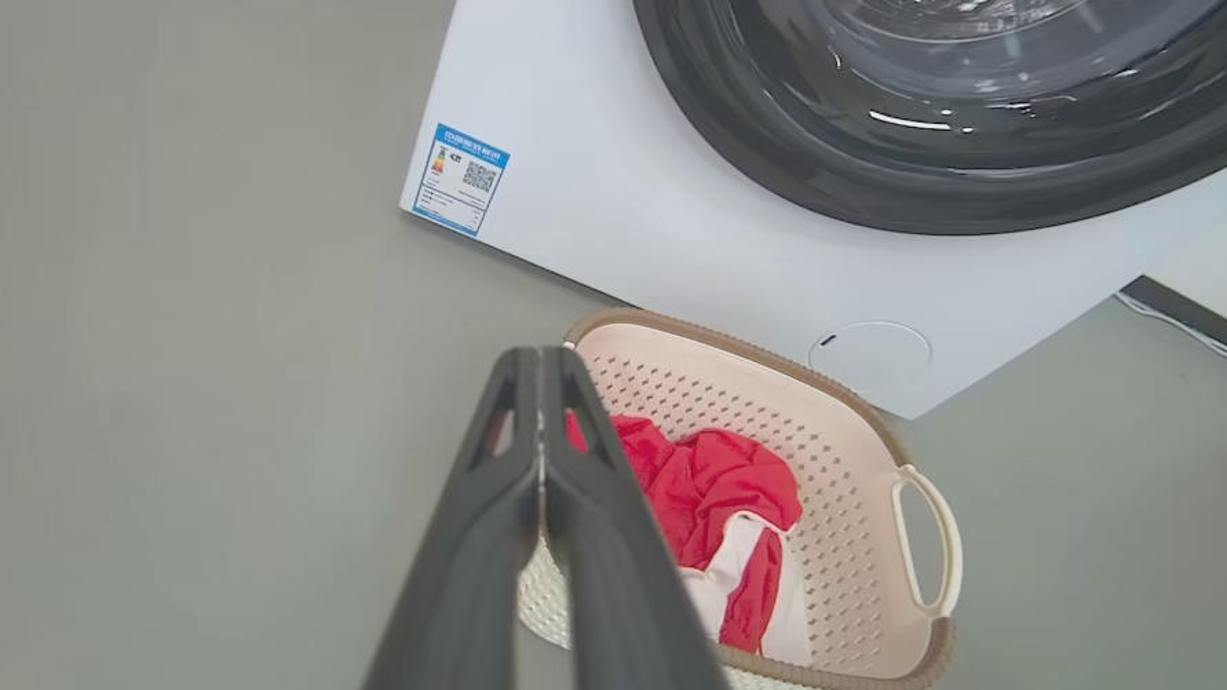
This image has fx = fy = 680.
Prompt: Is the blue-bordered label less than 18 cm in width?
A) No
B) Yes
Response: B

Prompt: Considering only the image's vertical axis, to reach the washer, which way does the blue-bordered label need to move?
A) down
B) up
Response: B

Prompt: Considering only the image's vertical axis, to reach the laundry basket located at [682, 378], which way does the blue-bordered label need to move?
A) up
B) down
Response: B

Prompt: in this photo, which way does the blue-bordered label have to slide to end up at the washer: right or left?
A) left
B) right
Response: B

